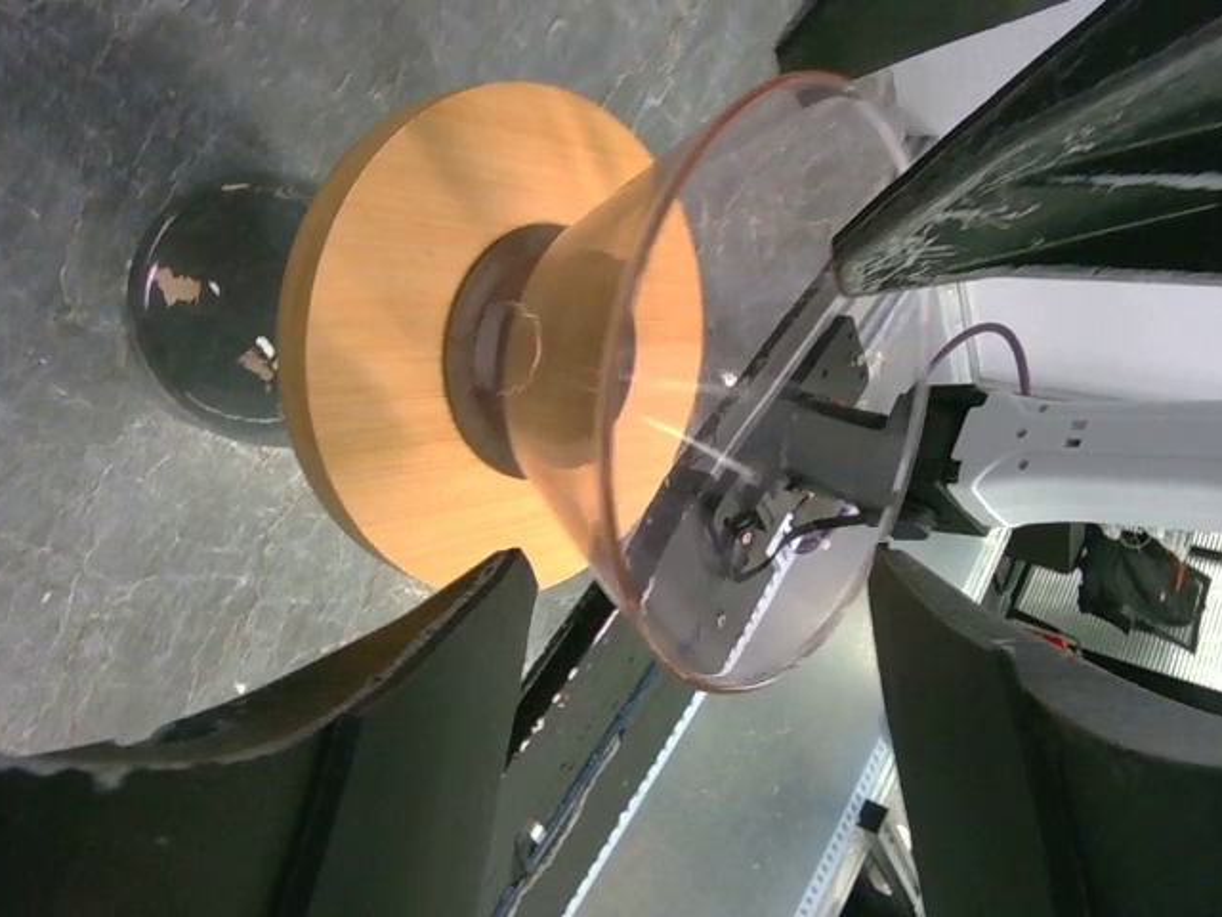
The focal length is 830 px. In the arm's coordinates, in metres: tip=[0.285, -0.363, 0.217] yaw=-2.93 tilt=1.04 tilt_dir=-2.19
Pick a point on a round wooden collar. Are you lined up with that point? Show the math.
Round wooden collar: at (495, 161)
Where the gripper would land if it went straight down: (475, 497)
Error right in the picture ≈ 0.008 m
Error up in the picture ≈ 0.073 m
Picture right, in the arm's axes = (cos(yaw), sin(yaw)) = (cos(-2.93), sin(-2.93)) = (-0.978, -0.210)
Picture up, in the arm's axes = (-sin(yaw), cos(yaw)) = (0.210, -0.978)
Move = error right × picture right + error up × picture up = 0.008 × (-0.978, -0.210) + 0.073 × (0.210, -0.978) = (0.008, -0.073) m
Target = tip + move = (0.285, -0.363) + (0.008, -0.073) = (0.293, -0.436) m
Distance to move = √(0.008² + (-0.073)²) = 0.073 m
Lined up (within 0.02 m)? 0.073 ≥ 0.02, so no
